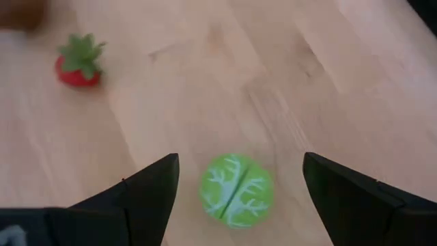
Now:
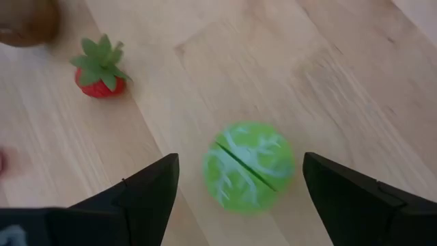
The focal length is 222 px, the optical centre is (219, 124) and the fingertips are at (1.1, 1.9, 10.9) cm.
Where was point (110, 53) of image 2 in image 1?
[91, 50]
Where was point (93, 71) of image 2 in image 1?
[75, 60]
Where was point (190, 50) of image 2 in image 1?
[161, 59]
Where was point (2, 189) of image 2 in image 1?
out of view
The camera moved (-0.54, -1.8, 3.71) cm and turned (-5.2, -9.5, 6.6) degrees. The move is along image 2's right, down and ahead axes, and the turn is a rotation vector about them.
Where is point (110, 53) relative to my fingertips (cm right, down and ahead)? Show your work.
In image 1: (91, 50)
Lens distortion: small, but the parallax is too slight for a reliable depth
Estimated depth ≈ 15.6 cm
Right of the camera = (x - centre x) * depth / focal length = (110 - 219) * 15.6 / 222 = -7.7 cm
Down from the camera = (y - centre y) * depth / focal length = (53 - 124) * 15.6 / 222 = -5.0 cm
Offset = (right, down, depth) - fingertips = (-7.7, -5.0, 15.6) - (1.1, 1.9, 10.9) = (-8.8, -6.9, 4.7) cm
Is that point where the fingertips would close? no
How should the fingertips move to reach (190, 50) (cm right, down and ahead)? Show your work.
In image 1: (161, 59)
Lens distortion: small
Without the rotation = (161, 59) rotated by (5.2, 9.5, -6.6) degrees = (190, 44)
Parallax in y = 44 - 50 = -6 px, too small to triangulate
Estimated depth ≈ 16.9 cm
Right of the camera = (x - centre x) * depth / focal length = (190 - 219) * 16.9 / 222 = -2.2 cm
Down from the camera = (y - centre y) * depth / focal length = (50 - 124) * 16.9 / 222 = -5.6 cm
Offset = (right, down, depth) - fingertips = (-2.2, -5.6, 16.9) - (1.1, 1.9, 10.9) = (-3.3, -7.5, 6.0) cm
Is that point where the fingertips would close? no
